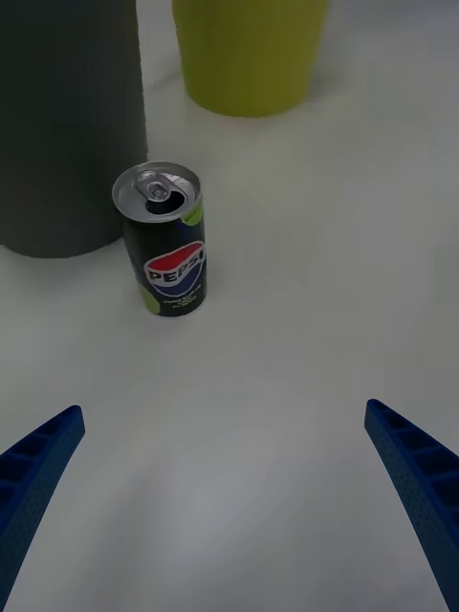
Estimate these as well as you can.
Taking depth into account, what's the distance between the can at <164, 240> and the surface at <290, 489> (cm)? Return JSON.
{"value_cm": 16.6}
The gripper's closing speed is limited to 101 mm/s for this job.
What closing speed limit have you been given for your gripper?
My gripper's closing speed is limited to 101 mm/s.
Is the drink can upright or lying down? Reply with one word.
Upright
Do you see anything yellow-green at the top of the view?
Yes, there is a yellow-green container at the top.
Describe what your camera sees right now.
A small dark Pepsi can stands on a pale surface near a dark grey container and a yellow-green one, with blue gripper fingers at the lower edges.
